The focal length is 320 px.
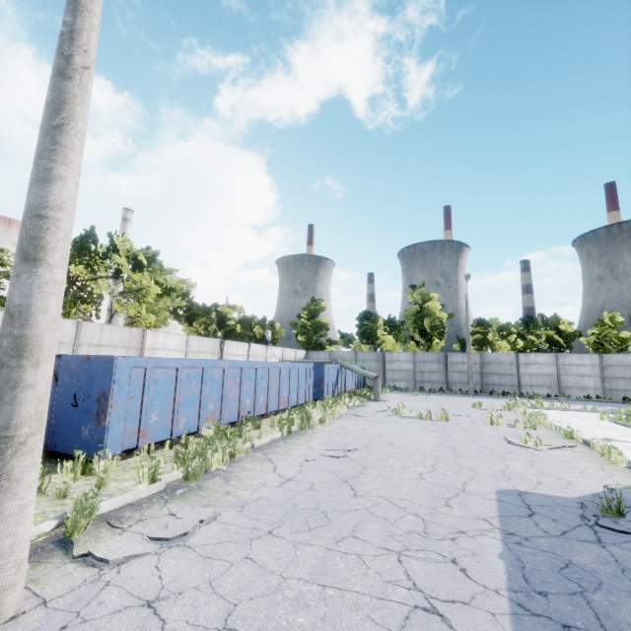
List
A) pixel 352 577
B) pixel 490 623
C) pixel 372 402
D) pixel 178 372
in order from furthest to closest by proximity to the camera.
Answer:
1. pixel 372 402
2. pixel 178 372
3. pixel 352 577
4. pixel 490 623

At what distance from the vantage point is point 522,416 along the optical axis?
609 inches

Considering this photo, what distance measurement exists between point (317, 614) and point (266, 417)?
1045 centimetres

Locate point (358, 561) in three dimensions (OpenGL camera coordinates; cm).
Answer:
(50, -285, -365)

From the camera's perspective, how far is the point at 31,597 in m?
2.96

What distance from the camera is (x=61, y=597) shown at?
9.75ft

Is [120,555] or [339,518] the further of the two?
[339,518]

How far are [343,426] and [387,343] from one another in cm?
2655

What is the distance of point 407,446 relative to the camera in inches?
356

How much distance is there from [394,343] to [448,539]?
111 ft

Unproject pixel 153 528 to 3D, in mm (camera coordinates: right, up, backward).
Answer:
(-2173, -2860, -4227)

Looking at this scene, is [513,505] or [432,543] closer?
[432,543]

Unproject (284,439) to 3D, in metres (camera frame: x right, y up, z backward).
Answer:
(-0.93, -3.72, -9.48)

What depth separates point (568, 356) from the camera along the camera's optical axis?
2652cm

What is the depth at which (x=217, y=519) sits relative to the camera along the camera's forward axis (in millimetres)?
4547

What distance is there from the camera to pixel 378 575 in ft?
11.2

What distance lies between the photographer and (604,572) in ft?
11.7

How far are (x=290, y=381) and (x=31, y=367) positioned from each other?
40.0ft

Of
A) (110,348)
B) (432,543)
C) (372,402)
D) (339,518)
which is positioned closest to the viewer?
(432,543)

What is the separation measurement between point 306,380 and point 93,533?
12760 mm

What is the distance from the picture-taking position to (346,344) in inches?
1510

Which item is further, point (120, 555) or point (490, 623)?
point (120, 555)

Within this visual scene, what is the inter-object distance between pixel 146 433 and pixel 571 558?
800 centimetres
